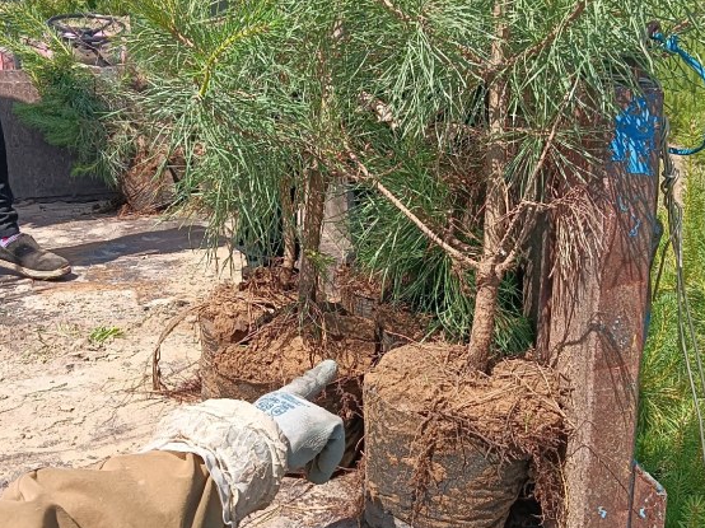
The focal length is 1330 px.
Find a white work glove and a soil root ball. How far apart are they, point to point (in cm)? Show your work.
White work glove: pixel (257, 442), depth ≈ 130.8 cm
Soil root ball: pixel (457, 443), depth ≈ 143.0 cm
Difference across the image ≈ 20.6 cm
Depth difference = 143.0 - 130.8 = 12.2 cm
Straight-line distance = sqrt(difference across the image^2 + depth difference^2) = sqrt(20.6^2 + 12.2^2) = 23.9 cm
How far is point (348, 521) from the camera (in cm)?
157.9
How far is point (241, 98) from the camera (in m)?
1.492
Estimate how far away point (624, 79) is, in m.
1.328
